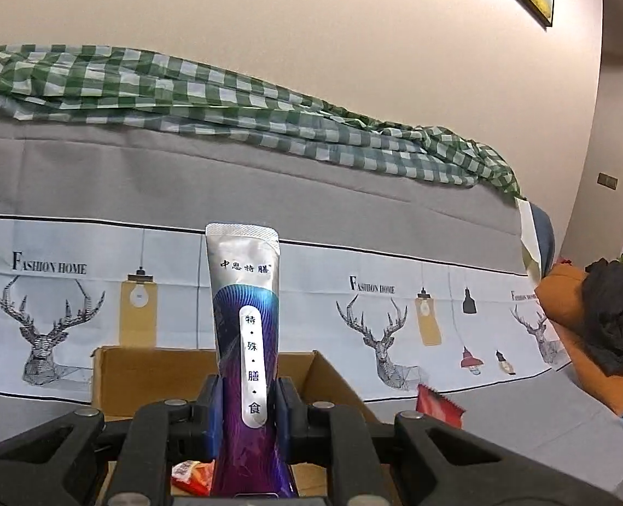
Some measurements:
Along the optical axis, the point at [412, 17] lies beyond the point at [193, 4] by 27.1 cm.
Relative to the camera, the point at [464, 207] sits at a depth of 105.7 cm.
Relative to the camera, the point at [331, 39] sits at a depth of 90.4 cm.
